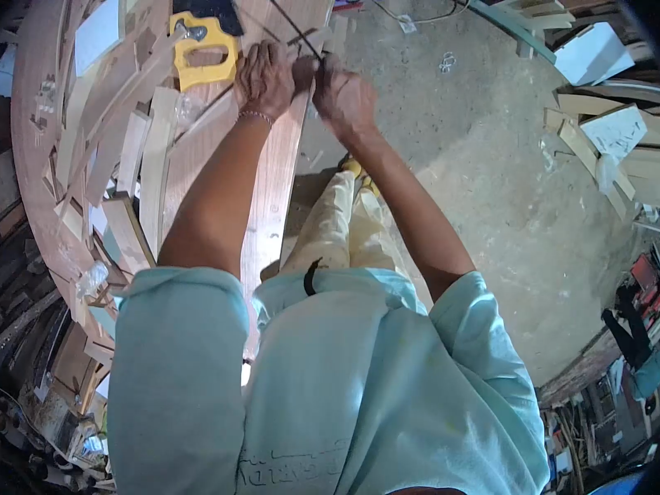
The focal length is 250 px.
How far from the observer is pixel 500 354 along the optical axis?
0.183 metres

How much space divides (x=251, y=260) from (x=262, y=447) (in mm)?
383

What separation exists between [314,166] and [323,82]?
0.895 meters

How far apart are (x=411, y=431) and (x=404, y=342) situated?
0.332 feet

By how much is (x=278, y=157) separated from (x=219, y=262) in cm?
22.9

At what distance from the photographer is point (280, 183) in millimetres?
376

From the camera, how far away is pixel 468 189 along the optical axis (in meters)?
1.088

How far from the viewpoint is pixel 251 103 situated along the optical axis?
275 millimetres

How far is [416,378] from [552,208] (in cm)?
155.8

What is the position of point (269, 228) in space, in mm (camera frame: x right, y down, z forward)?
(-102, -32, 426)

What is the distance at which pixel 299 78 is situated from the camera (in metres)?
0.284

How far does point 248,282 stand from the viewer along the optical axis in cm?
49.9

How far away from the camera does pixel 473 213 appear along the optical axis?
45.87 inches

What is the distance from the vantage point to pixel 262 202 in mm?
397

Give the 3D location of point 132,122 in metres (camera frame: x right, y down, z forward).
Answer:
(-0.312, -0.206, 0.277)

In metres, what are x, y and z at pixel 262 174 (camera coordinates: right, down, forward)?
(-0.103, -0.112, 0.370)

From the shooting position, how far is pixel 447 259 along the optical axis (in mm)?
259
